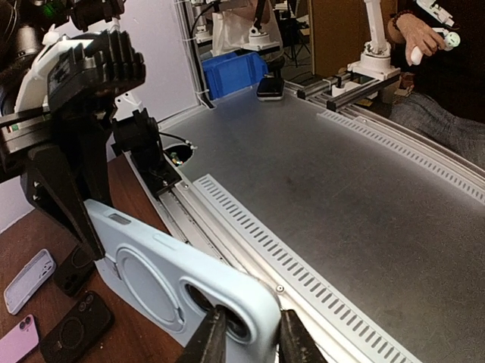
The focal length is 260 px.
[request] Could you estimate how far the black phone @ [79, 329] is from the fingertips of the gripper?
[reply] The black phone @ [79, 329] is 354 millimeters away.
